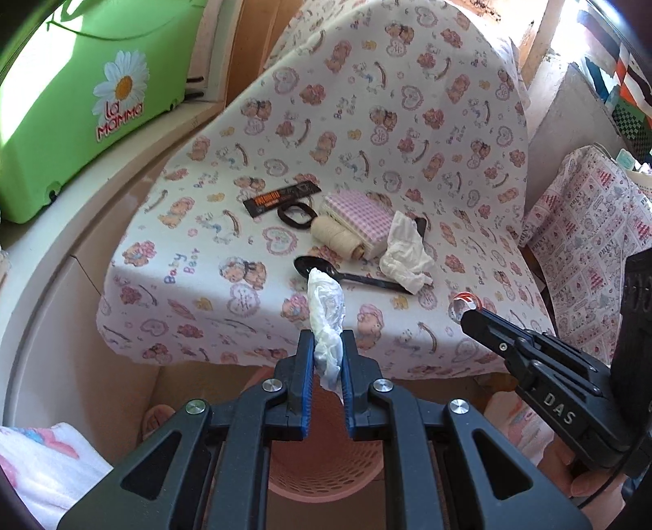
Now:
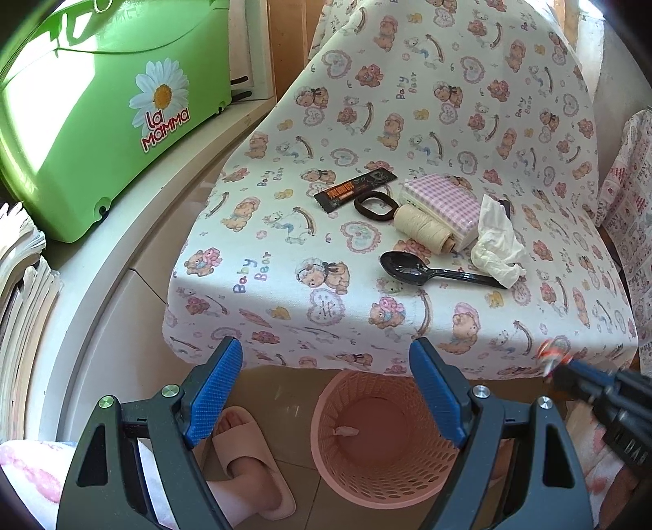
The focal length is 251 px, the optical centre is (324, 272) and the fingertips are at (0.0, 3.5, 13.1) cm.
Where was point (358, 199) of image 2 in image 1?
[282, 207]
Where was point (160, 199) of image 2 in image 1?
[107, 189]
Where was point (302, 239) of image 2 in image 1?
[228, 239]
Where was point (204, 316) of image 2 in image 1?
[135, 306]
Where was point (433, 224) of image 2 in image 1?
[345, 234]
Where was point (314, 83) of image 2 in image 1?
[261, 96]
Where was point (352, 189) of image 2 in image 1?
[278, 198]
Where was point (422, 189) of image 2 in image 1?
[340, 203]
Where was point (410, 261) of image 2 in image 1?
[321, 265]
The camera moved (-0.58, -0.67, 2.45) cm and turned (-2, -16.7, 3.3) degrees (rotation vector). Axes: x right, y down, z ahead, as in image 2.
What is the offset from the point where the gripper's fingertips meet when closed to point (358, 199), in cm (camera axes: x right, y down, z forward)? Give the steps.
Same point in image 1: (282, 207)
Lens distortion: small
With the camera's turn undone = (282, 207) rotated by (2, 16.7, -3.3) degrees = (352, 198)
Shift in x = 352 - 358 = -6 px, too small to triangulate
Depth ≈ 21.9 cm
Right of the camera ≈ 3.1 cm
Down from the camera ≈ -6.6 cm
From the fingertips = (right, down, depth) - fingertips = (3.1, -6.6, 21.9) - (0.0, 3.5, 13.1) = (3.1, -10.1, 8.8) cm
Between the fingers? no
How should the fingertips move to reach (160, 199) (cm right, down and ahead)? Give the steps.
Same point in image 1: (107, 189)
Lens distortion: too large to triangulate
Depth ≈ 22.5 cm
Right of the camera ≈ -18.0 cm
Down from the camera ≈ -8.0 cm
From the fingertips = (right, down, depth) - fingertips = (-18.0, -8.0, 22.5) - (0.0, 3.5, 13.1) = (-18.0, -11.5, 9.4) cm
Between the fingers? no
